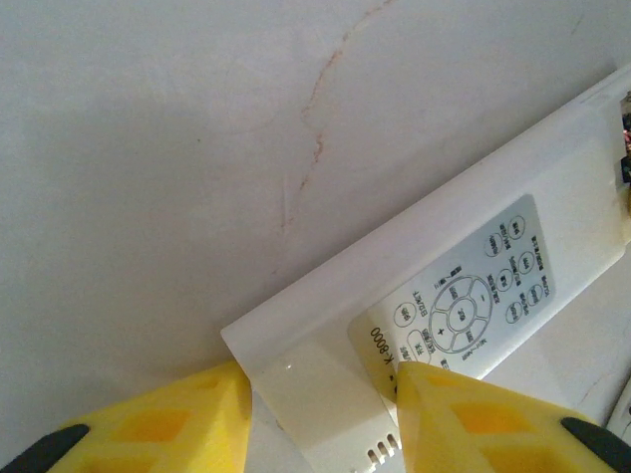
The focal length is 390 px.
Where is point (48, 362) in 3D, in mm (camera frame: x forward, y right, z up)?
(77, -53, -25)

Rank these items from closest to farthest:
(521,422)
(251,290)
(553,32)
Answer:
(521,422)
(251,290)
(553,32)

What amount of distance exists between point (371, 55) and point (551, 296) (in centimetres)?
8.2

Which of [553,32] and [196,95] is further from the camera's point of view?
[553,32]

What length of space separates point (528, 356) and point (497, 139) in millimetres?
79

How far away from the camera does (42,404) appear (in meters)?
0.08

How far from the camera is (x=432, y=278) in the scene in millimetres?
91

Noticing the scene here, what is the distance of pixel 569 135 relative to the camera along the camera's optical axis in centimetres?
10.7

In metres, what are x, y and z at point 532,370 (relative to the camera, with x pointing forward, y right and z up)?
(0.141, 0.079, -0.049)

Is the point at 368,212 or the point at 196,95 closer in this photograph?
the point at 196,95

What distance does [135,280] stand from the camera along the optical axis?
0.08 metres

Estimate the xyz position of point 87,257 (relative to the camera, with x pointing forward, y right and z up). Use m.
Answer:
(0.076, -0.045, -0.004)

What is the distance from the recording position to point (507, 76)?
0.11 metres

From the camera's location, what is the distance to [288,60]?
3.35 inches

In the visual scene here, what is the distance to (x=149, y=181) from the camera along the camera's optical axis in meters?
0.08

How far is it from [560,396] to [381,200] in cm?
11.8

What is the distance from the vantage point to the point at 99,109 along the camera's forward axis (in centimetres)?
7.3

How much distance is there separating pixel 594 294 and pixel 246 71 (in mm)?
149

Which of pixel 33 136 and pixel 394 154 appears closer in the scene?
pixel 33 136

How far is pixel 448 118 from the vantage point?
10.5 cm

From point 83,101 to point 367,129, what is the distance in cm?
6.1

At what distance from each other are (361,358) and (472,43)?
0.09 meters

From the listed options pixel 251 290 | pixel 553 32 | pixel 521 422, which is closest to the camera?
pixel 521 422
